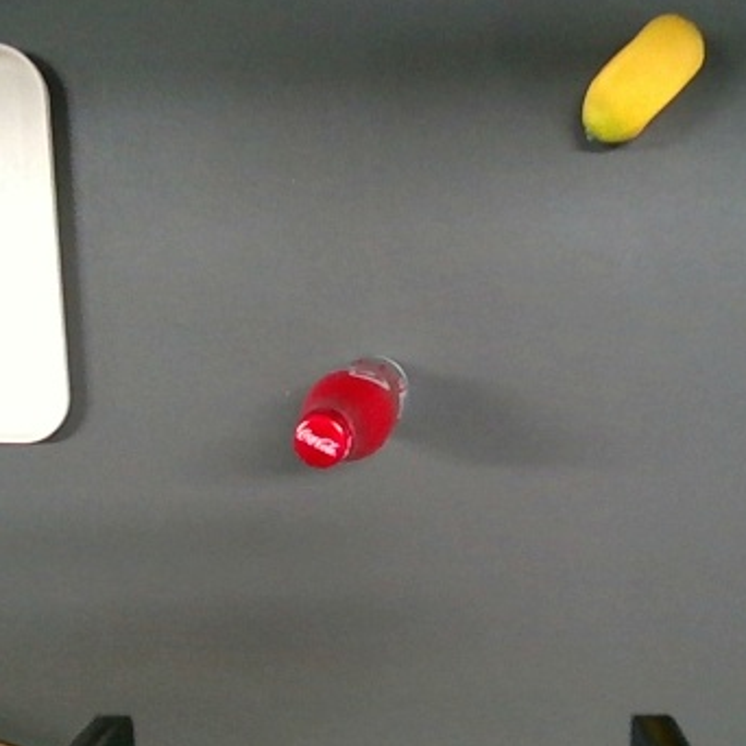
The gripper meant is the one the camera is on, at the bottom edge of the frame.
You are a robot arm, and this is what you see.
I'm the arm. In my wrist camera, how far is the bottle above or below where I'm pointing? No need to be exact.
Estimate: 3 centimeters up.
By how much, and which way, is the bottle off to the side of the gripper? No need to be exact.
3 centimeters to the left or so.
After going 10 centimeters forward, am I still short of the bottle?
Yes
